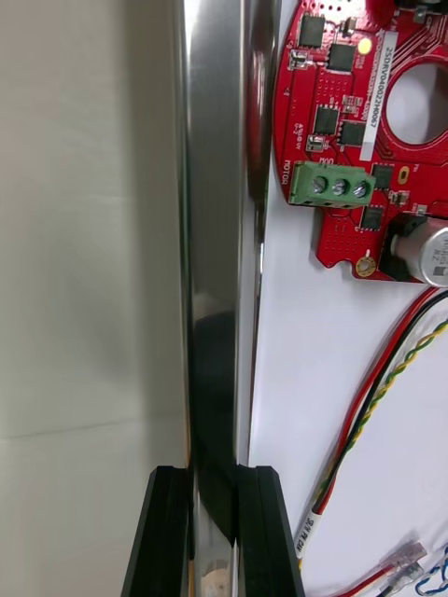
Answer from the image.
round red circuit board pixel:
(344, 121)
